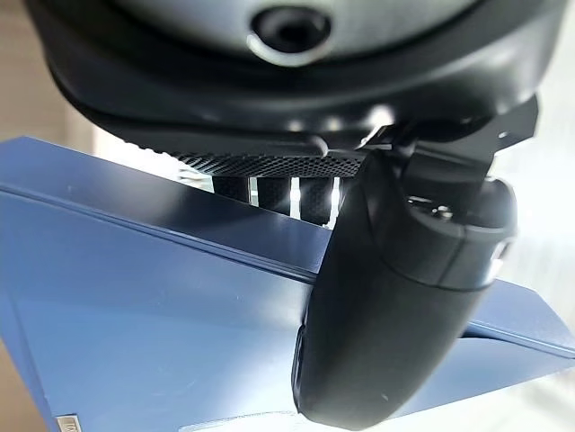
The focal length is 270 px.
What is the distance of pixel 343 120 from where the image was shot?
0.05 m

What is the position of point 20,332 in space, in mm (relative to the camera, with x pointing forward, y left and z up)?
(98, 102, -39)

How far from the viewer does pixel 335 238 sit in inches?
2.90

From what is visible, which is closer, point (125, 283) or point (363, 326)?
point (363, 326)

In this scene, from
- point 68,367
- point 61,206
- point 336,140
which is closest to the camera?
point 336,140

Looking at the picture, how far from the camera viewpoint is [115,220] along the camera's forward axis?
8.5 centimetres

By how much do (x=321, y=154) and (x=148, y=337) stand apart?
9.3 centimetres

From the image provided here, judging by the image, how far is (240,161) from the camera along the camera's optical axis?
8.2 centimetres

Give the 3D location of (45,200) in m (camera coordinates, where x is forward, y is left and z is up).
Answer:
(0.080, 0.075, 0.008)

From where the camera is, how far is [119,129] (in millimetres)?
57

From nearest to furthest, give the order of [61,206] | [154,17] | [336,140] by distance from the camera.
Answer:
[154,17] < [336,140] < [61,206]

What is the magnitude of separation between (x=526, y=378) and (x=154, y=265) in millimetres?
184

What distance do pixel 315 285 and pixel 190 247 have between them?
4.3 centimetres

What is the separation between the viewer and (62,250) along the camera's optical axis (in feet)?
0.29

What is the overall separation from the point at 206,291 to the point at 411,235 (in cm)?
6.9

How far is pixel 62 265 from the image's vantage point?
9.0 cm

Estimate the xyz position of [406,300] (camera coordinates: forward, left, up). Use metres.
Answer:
(0.062, -0.024, -0.017)

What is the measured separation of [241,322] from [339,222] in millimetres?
55

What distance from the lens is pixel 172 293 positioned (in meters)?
0.09

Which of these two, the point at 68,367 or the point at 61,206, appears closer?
the point at 61,206

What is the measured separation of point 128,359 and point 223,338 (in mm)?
40

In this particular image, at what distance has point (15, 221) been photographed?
0.08 m

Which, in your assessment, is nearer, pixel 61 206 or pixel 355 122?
pixel 355 122
